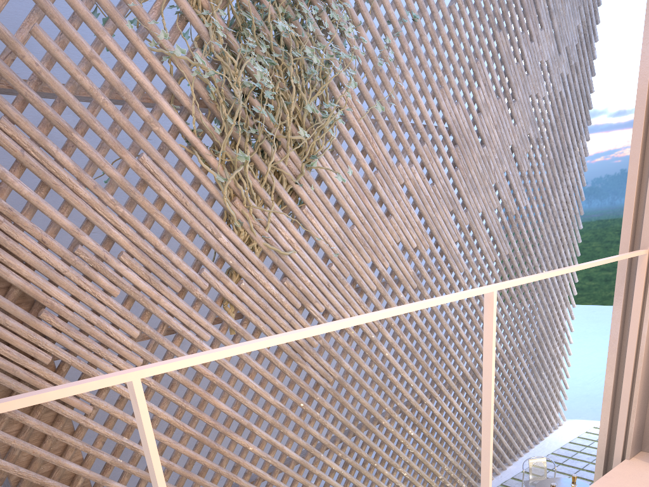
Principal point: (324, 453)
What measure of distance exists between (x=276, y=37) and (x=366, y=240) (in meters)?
0.90

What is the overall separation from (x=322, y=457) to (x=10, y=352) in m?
1.50

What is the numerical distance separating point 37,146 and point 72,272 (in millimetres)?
353

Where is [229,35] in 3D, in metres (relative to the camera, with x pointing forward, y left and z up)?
(1.88, 0.34, 1.51)

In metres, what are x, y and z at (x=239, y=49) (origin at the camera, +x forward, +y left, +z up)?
(1.89, 0.31, 1.46)

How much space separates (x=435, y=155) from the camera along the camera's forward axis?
2878mm

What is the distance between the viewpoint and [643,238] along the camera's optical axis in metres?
1.11

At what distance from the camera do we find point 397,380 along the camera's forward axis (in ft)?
9.98

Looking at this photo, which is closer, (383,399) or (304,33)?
(304,33)

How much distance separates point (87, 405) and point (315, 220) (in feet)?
4.26

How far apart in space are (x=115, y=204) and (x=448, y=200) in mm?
2058

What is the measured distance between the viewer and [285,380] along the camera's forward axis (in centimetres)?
416

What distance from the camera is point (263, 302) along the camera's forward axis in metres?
2.23

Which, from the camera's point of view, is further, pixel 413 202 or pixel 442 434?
pixel 442 434

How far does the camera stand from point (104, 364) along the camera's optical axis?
1.79m

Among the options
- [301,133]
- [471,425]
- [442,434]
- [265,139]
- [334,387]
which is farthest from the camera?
[334,387]

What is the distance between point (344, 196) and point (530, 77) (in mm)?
2068

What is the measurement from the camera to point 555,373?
4.81 meters

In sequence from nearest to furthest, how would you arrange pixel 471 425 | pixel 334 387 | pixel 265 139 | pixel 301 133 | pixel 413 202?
pixel 301 133
pixel 265 139
pixel 413 202
pixel 471 425
pixel 334 387

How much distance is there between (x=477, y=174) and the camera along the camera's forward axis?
3222mm

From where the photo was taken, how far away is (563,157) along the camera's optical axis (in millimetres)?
4032

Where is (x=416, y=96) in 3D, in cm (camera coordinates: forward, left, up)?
(268, -47, 183)

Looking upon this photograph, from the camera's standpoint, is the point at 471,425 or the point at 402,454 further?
the point at 471,425
